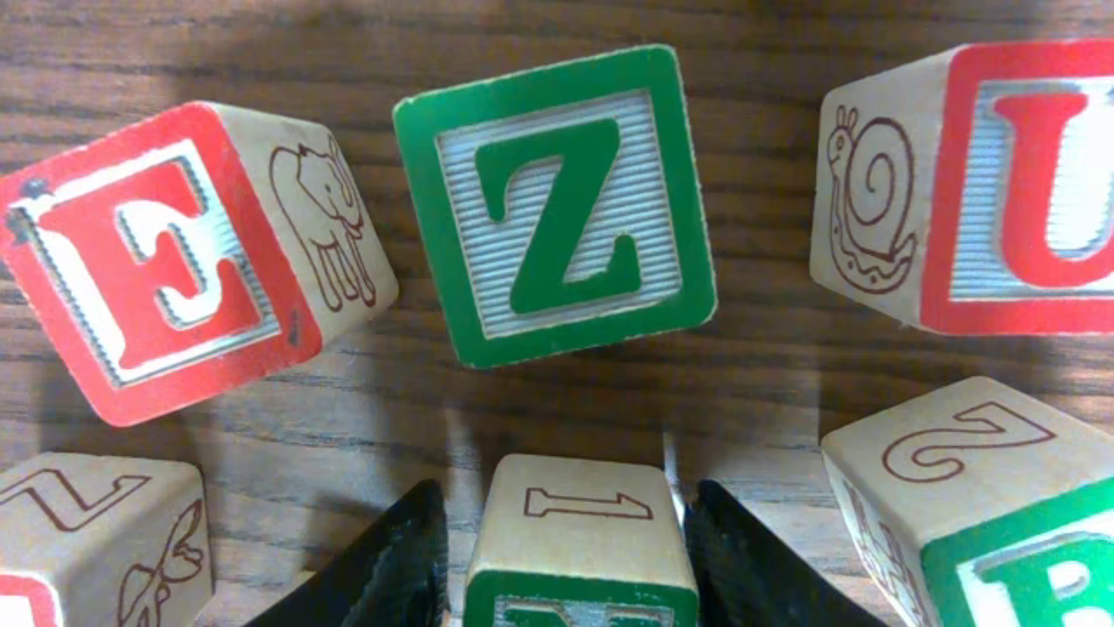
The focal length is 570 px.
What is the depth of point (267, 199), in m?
0.062
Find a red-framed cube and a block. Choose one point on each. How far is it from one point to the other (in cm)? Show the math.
Red-framed cube: pixel (965, 223), depth: about 5.9 cm
Block: pixel (550, 164), depth: about 5.9 cm
Gap across the image: about 4.4 cm
Depth gap = 5.9 - 5.9 = 0.0 cm
Distance = sqrt(gap across the image^2 + depth gap^2) = sqrt(4.4^2 + 0.0^2) = 4.4 cm
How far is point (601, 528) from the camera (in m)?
0.079
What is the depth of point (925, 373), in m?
0.094
